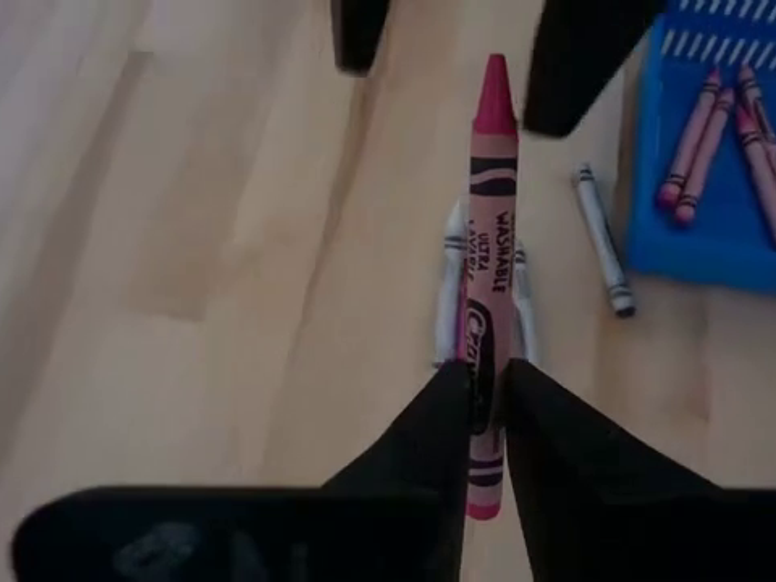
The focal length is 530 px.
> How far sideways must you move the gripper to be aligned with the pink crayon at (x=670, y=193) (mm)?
right: 98 millimetres
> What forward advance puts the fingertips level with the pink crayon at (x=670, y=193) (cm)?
roughly 15.4 centimetres
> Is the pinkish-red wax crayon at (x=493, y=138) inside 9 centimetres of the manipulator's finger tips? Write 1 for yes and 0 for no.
1
